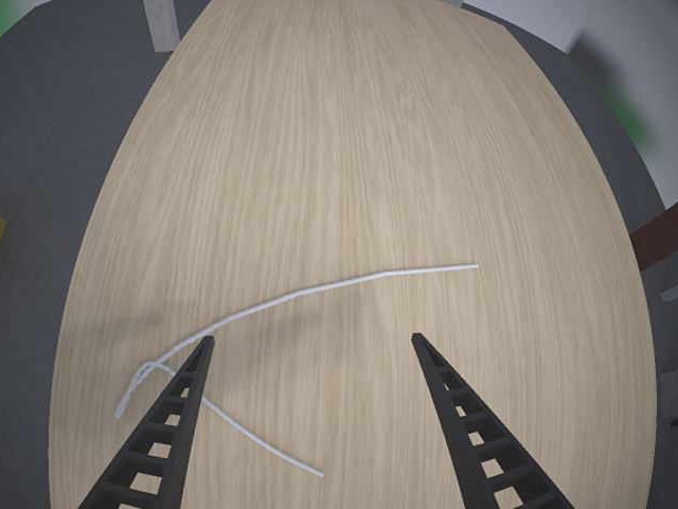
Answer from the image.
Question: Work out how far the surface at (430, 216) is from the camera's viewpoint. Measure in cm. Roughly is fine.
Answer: approx. 23 cm

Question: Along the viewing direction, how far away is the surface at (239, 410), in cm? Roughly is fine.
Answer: approx. 15 cm

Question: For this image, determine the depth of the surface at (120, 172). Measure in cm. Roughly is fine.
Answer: approx. 19 cm

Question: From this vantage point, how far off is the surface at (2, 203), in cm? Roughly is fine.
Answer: approx. 92 cm

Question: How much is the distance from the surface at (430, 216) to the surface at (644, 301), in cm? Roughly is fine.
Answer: approx. 34 cm

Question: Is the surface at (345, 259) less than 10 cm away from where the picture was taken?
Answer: no

